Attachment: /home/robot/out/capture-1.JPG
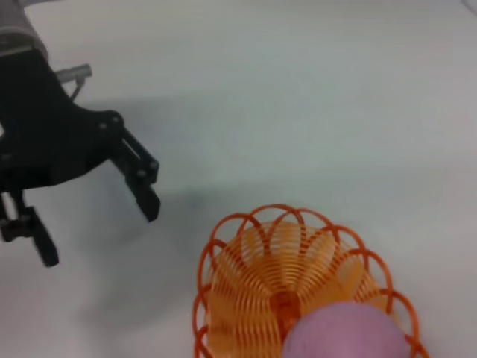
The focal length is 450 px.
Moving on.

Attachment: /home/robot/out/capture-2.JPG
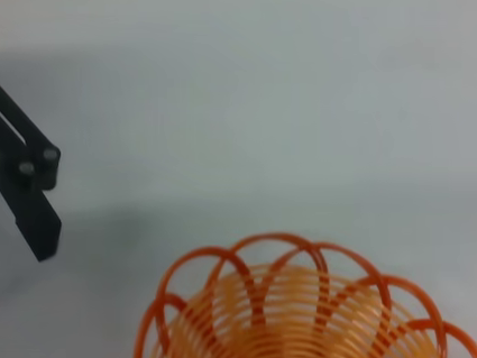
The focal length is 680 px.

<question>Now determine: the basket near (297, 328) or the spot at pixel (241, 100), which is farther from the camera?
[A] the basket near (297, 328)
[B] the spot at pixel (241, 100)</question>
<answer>[B]</answer>
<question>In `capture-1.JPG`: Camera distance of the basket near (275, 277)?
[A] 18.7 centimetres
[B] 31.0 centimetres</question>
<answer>[B]</answer>
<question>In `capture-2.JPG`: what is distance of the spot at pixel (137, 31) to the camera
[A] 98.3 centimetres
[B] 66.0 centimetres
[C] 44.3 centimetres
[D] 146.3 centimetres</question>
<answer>[C]</answer>
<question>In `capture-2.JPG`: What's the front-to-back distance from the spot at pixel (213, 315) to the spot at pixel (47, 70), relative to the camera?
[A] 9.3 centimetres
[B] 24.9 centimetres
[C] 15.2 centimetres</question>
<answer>[C]</answer>
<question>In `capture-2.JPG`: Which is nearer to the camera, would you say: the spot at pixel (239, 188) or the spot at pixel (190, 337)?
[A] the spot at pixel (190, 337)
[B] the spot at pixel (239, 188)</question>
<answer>[A]</answer>
